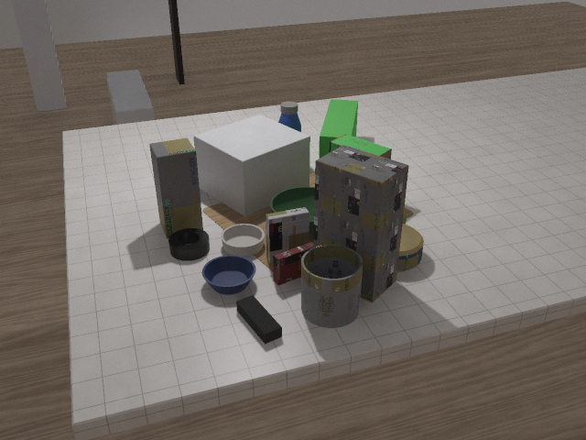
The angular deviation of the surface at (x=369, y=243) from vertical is 0 deg.
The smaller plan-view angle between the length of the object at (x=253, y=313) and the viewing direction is 32 deg.
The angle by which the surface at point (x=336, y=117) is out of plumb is 90 deg.
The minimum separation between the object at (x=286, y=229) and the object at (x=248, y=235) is 2cm.
